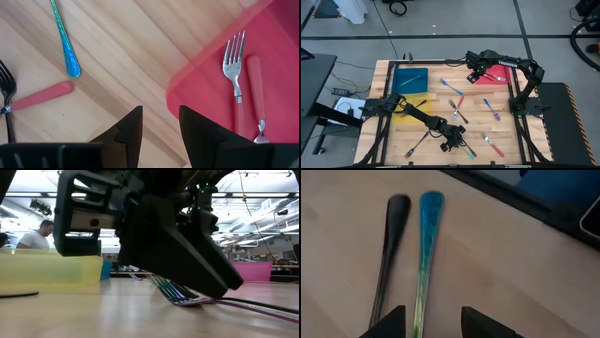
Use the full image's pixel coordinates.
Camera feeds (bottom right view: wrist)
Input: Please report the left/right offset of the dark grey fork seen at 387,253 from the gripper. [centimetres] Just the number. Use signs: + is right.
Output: -3.3
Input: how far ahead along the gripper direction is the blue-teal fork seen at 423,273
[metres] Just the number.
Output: 0.038
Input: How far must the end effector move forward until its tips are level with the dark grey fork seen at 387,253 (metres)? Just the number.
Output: 0.052
